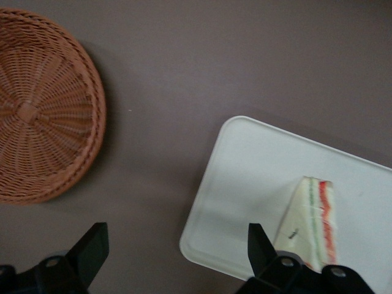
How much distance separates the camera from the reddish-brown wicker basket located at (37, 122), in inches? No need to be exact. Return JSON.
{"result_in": 16}
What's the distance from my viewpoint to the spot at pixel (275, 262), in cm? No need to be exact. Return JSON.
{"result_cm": 10}
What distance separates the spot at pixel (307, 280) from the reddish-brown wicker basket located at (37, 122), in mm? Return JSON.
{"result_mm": 445}
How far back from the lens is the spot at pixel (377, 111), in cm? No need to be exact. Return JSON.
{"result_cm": 38}
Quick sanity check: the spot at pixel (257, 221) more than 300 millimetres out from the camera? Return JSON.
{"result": true}
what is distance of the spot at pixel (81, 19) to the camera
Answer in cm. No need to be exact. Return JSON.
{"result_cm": 39}
